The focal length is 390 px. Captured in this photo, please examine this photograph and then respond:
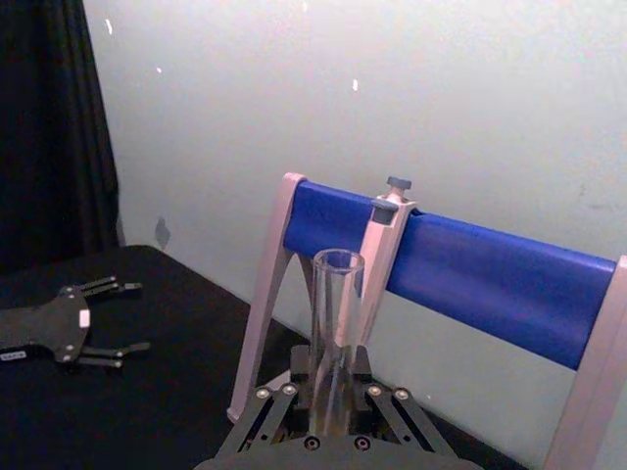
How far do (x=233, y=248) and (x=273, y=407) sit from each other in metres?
0.561

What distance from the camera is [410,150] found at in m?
0.405

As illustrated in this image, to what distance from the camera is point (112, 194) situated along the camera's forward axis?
92.9 centimetres

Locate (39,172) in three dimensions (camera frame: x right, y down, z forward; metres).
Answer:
(-0.611, -0.141, 0.860)

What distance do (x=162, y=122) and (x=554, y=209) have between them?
0.658 m

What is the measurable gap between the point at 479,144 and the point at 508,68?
2.65 inches

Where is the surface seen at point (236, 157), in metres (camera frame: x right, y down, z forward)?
(-0.117, -0.123, 0.604)

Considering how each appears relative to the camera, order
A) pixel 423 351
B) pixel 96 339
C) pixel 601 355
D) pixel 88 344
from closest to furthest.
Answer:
1. pixel 601 355
2. pixel 88 344
3. pixel 423 351
4. pixel 96 339

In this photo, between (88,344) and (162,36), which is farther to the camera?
(162,36)

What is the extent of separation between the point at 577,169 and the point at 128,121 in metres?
0.805

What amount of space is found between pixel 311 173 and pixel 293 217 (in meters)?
0.143

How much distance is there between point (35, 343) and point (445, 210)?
0.406m

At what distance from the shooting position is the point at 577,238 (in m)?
0.323

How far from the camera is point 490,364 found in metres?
0.403

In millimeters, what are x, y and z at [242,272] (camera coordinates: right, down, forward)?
(-119, 65, 673)

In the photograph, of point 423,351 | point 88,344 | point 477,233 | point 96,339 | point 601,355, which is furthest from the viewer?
point 96,339

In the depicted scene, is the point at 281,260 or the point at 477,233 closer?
the point at 477,233

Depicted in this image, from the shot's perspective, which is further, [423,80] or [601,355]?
[423,80]

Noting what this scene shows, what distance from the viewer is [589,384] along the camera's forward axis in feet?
0.721

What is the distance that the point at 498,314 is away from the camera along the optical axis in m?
0.257

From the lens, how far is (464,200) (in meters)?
0.381

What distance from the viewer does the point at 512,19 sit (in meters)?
0.315

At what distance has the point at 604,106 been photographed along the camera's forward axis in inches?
11.42
